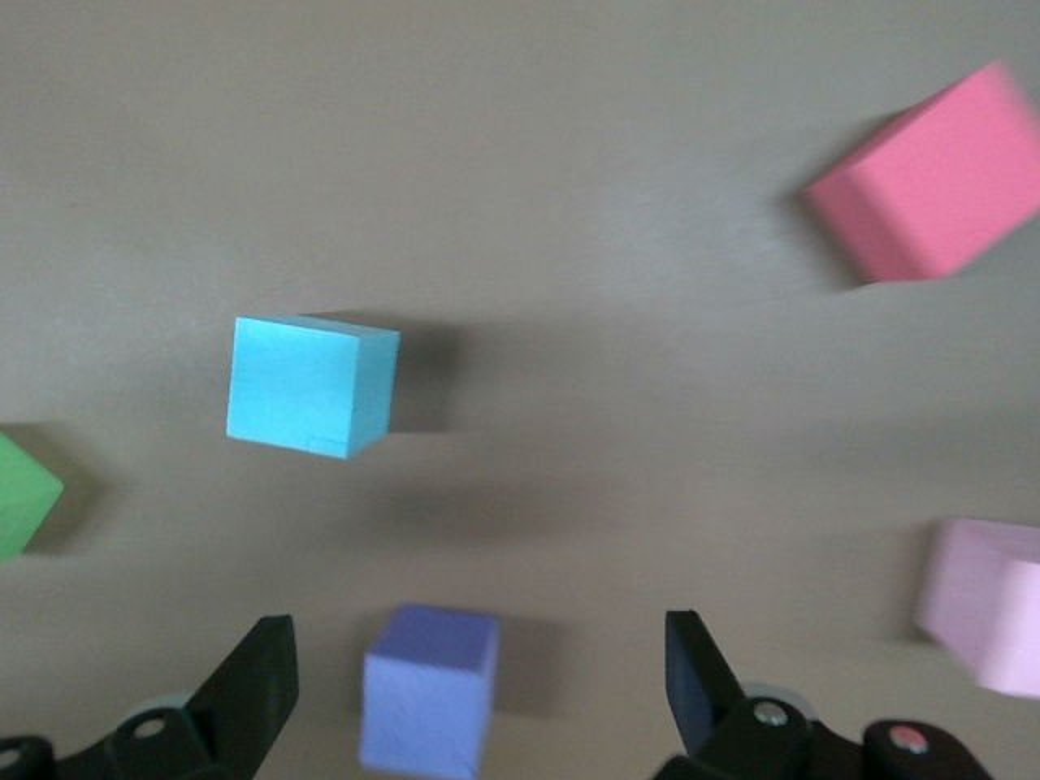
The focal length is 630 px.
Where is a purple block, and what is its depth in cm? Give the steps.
Pixel: (980, 605)
Edges: (979, 520), (979, 683)
Size in the image = 683 − 520 = 163 px
Physical size ≈ 7.8 cm
Depth = focal length × physical size / size in the image = 630 × 7.8 / 163 = 30.1 cm
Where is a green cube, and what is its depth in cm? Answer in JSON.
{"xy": [30, 488], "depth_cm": 36.7}
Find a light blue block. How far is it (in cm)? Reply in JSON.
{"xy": [431, 665], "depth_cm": 30.1}
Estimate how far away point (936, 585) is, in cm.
32.6
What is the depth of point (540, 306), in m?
0.34
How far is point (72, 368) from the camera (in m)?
0.37
